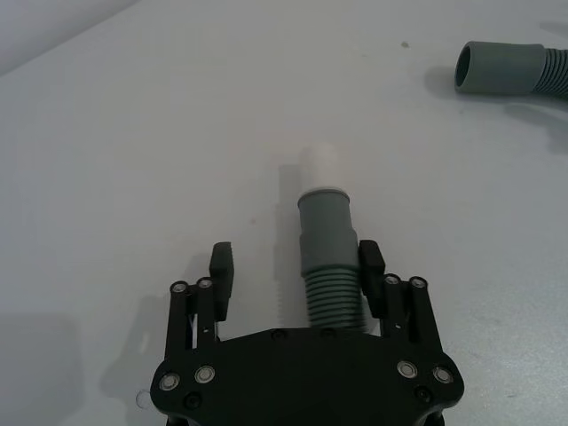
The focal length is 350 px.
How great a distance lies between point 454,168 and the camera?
0.642 feet

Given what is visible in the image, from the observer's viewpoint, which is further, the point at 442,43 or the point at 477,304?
the point at 442,43

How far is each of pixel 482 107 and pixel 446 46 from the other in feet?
0.192

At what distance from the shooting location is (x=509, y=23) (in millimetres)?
262

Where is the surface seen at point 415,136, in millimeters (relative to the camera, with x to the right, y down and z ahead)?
(78, -46, 205)

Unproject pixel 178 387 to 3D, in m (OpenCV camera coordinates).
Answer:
(-0.027, 0.045, 0.090)

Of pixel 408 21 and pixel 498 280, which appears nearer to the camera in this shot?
pixel 498 280

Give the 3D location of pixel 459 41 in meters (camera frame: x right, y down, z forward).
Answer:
(0.126, -0.124, 0.248)

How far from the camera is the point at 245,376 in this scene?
9.2 centimetres

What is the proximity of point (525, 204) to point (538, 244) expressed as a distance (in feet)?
0.076

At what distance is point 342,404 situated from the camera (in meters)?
0.084

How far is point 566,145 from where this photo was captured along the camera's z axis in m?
0.209

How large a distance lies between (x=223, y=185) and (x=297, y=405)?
0.138 m

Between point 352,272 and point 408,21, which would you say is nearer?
point 352,272

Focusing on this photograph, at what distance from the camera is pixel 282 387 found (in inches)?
3.47

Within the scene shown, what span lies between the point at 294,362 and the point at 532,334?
0.128 metres

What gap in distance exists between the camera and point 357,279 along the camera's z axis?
0.151 metres

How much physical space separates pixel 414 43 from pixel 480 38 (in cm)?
5.2

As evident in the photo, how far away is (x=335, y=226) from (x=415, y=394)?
7.3 cm

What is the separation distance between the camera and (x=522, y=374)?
0.149 meters

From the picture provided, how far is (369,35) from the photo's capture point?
9.64 inches
